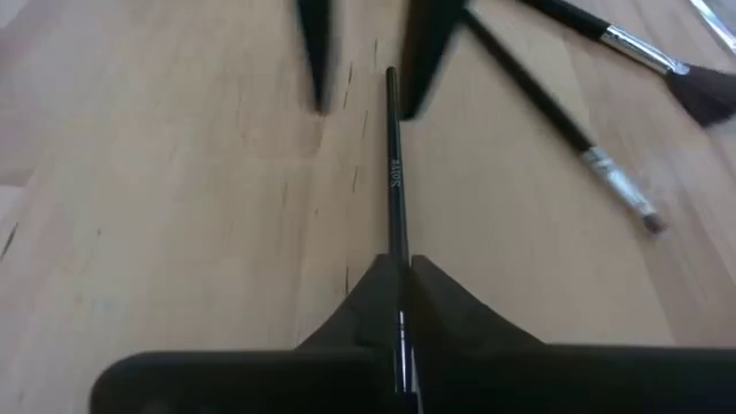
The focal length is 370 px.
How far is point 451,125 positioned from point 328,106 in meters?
0.041

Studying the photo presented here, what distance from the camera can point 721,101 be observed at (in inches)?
5.42

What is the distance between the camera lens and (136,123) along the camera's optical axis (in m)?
0.114

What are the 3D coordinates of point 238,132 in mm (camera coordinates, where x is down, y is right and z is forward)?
(-24, -39, 115)

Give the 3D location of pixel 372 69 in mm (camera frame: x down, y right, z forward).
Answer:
(-50, 2, 133)

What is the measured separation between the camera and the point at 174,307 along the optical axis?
0.089 m

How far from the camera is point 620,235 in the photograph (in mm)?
109

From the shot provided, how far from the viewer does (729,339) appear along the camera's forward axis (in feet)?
0.315

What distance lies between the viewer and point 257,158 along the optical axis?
0.111m

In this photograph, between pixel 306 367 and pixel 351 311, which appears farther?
pixel 351 311

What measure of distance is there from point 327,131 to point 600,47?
4.73 inches

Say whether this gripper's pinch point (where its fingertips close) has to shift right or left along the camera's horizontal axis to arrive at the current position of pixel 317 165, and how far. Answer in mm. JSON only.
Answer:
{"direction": "left", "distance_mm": 25}

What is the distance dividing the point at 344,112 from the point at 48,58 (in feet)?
0.332

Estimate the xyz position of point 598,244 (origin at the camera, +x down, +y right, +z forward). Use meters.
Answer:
(0.010, 0.067, 0.107)

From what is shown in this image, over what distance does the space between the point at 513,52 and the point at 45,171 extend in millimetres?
161

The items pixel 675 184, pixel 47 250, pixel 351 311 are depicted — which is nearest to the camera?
pixel 351 311

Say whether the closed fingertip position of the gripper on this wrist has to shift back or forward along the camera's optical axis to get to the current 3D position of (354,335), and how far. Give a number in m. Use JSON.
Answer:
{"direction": "back", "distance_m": 0.048}

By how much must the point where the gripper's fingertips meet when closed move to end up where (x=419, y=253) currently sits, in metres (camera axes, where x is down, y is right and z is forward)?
(-0.006, 0.004, -0.008)

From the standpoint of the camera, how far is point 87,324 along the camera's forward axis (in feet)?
0.282

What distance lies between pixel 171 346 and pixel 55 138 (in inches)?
2.94

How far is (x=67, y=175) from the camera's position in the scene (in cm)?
10.4

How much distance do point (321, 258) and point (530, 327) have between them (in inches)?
2.20

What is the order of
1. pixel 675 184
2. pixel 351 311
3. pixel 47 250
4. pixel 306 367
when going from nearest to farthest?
pixel 306 367 < pixel 351 311 < pixel 47 250 < pixel 675 184

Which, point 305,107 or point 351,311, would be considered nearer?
point 351,311

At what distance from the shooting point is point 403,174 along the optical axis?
113 mm

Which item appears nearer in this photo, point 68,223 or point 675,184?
point 68,223

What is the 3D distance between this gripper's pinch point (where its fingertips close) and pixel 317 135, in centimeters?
5.0
